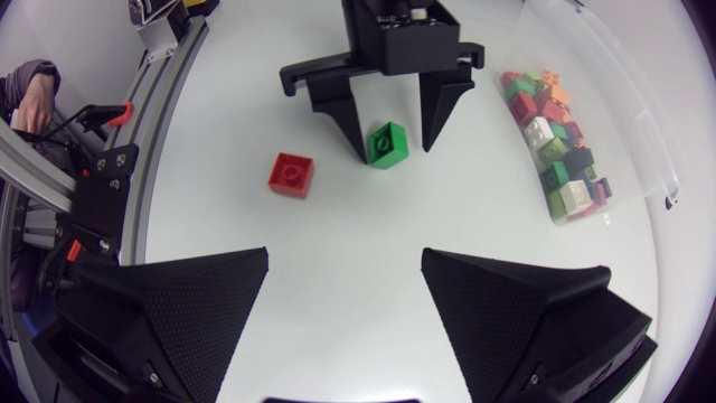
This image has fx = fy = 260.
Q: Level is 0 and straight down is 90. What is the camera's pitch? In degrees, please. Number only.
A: 70
